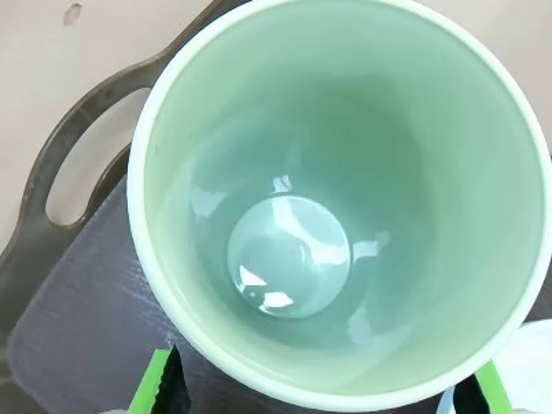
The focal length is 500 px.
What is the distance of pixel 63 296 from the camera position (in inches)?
9.41

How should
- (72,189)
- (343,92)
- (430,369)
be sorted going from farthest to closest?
(72,189)
(343,92)
(430,369)

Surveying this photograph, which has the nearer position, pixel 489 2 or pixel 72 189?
pixel 72 189

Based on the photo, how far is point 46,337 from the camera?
0.770 feet

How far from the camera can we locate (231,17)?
9.8 centimetres

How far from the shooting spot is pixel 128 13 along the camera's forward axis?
0.907 feet

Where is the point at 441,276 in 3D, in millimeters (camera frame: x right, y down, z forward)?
(44, 18, 127)

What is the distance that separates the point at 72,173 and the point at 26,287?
65 millimetres

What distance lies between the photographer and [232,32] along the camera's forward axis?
10.1 cm

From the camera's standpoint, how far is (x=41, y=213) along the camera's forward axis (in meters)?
0.228

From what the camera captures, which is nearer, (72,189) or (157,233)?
(157,233)

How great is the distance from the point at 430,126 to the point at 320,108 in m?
0.034

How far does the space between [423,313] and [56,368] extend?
0.194m

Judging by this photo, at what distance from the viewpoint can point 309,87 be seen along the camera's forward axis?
0.448ft

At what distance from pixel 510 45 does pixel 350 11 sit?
23.5 cm

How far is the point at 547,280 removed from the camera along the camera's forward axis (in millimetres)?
255

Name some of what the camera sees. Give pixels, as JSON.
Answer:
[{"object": "green cup", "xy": [343, 193]}]

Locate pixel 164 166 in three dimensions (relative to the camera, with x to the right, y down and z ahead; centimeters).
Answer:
(-2.5, -0.9, 10.8)
